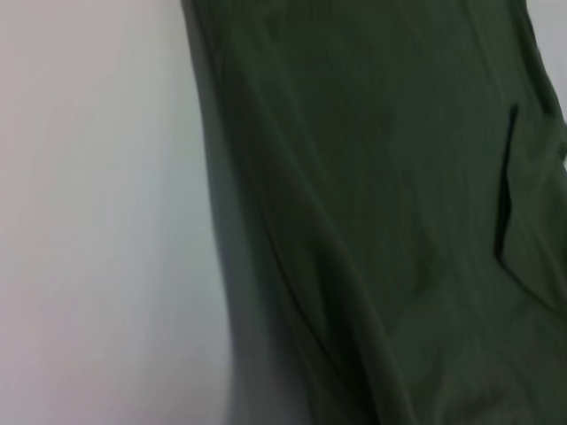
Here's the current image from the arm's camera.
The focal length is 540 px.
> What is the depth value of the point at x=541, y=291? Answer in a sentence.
In this image, the depth of the point at x=541, y=291 is roughly 18.8 in.
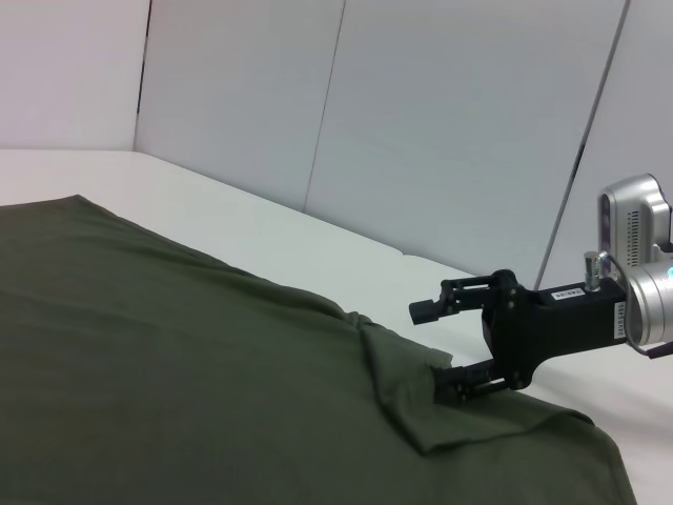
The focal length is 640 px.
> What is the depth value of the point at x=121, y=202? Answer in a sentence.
In this image, the depth of the point at x=121, y=202 is roughly 33.5 in.
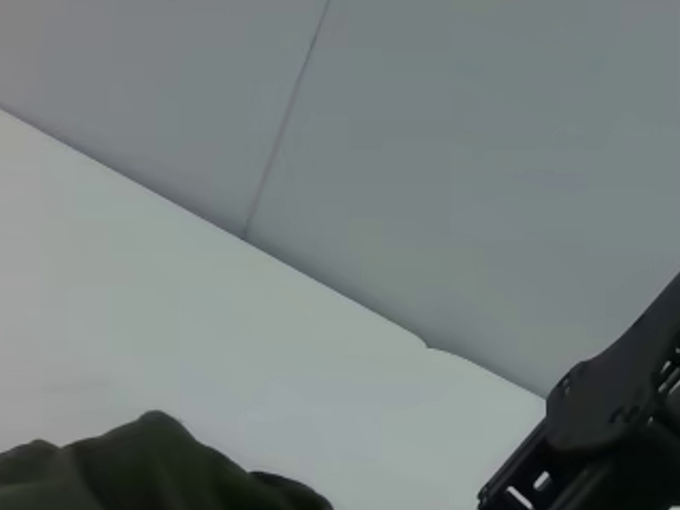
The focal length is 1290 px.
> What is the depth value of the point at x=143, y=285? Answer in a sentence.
In this image, the depth of the point at x=143, y=285 is roughly 31.8 in.
